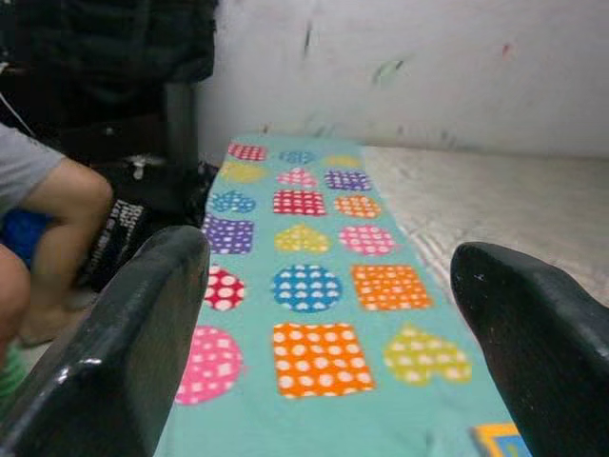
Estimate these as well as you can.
Estimate the camera's range to the blanket at 304,287. (in centimeters)
68.9

Quick one: depth of pixel 246,326 in centimeters?
59.0

Give the depth of pixel 17,58 relative to the camera. (in centimeters)
93.1

